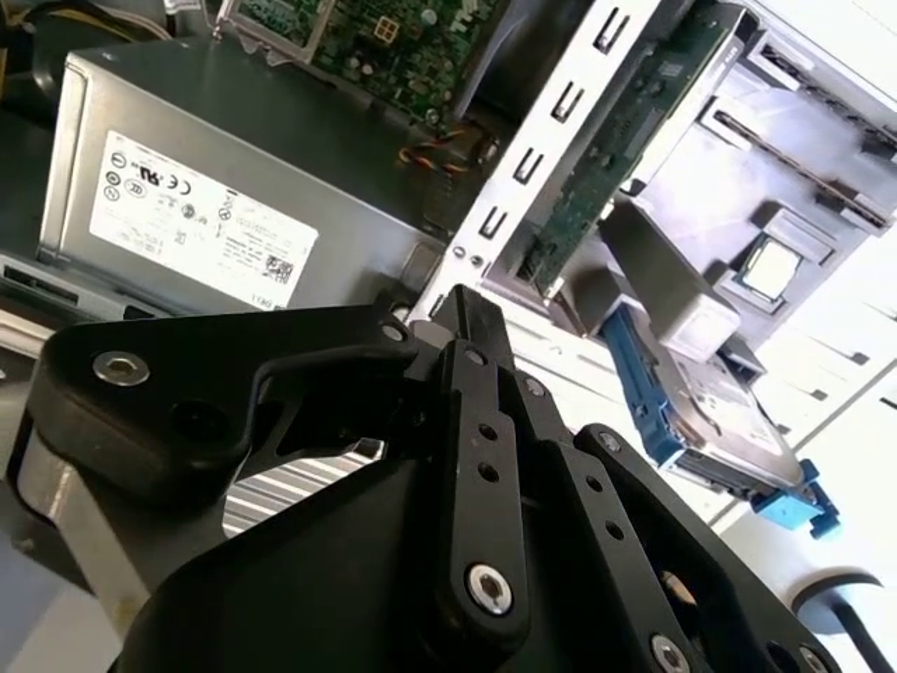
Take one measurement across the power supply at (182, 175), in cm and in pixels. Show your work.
True span ≈ 13.8 cm
Endpoints: (51, 175), (411, 175)
Span in pixels = 411 - 51 = 360 px
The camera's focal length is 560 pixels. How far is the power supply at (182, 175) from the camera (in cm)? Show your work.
Depth = focal length · true span / span in pixels = 560 · 13.8 / 360 = 21.5 cm
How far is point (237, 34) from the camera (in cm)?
27.9
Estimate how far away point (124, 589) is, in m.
0.061
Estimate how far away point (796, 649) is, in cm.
7.7
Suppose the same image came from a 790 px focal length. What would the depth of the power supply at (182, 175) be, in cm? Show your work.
Depth = focal length · true span / span in pixels = 790 · 13.8 / 360 = 30.3 cm
